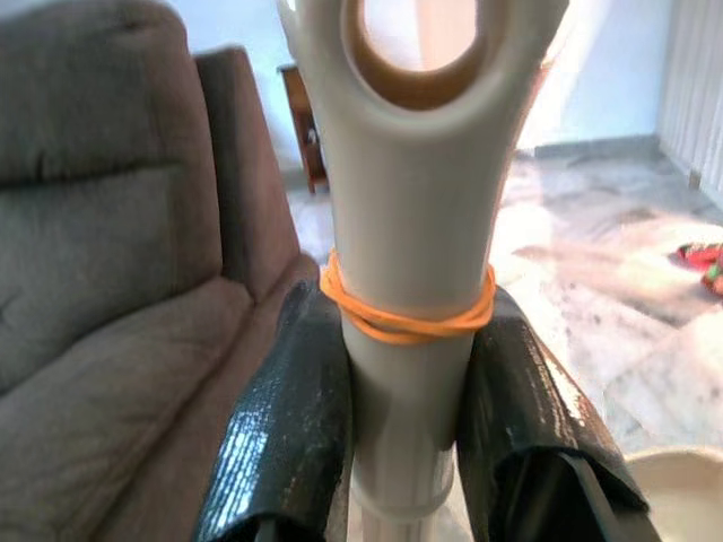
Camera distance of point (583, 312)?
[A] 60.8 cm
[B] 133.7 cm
B
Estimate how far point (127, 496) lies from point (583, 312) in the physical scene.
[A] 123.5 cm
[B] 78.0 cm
A
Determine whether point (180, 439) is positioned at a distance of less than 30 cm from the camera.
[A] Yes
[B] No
B
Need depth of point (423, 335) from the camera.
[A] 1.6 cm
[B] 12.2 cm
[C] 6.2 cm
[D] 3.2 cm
C
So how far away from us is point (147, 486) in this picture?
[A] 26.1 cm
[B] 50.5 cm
B
